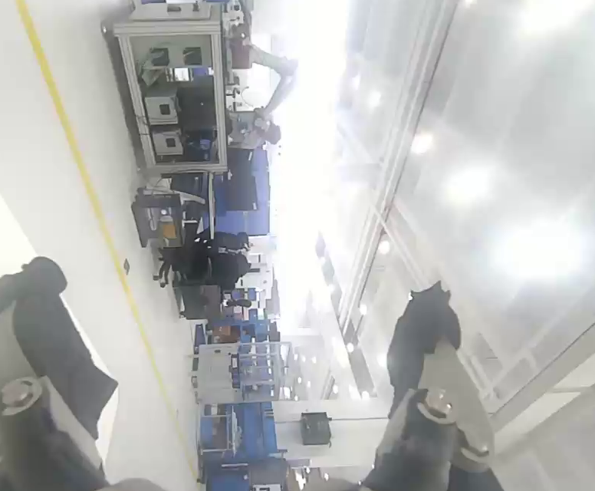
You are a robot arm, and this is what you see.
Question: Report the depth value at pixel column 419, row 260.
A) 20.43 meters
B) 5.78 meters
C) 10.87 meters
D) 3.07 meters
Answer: B

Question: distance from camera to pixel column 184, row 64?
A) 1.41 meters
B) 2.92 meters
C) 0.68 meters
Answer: B

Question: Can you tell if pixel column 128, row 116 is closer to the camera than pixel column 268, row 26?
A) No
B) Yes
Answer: B

